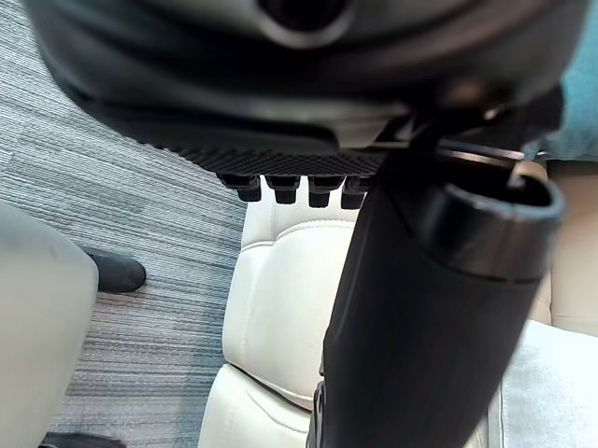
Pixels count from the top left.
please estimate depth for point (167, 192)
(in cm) 55.6
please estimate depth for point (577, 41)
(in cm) 4.6
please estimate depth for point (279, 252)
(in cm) 35.4
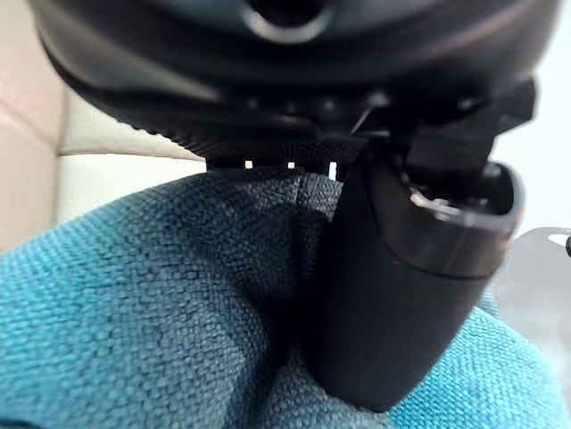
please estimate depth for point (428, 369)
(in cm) 5.8
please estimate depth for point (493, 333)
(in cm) 7.5
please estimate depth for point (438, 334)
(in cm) 5.2
